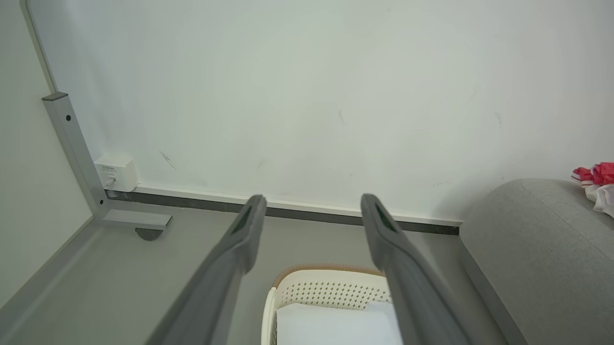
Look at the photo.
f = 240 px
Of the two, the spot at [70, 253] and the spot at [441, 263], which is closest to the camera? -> The spot at [70, 253]
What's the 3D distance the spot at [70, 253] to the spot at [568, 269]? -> Around 106.9 cm
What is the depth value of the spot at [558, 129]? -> Around 63.8 cm
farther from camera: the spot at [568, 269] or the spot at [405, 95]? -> The spot at [405, 95]
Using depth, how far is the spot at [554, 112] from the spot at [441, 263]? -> Around 53.3 cm
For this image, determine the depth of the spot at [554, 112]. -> Around 61.0 cm
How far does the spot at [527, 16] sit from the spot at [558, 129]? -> Around 35.0 cm
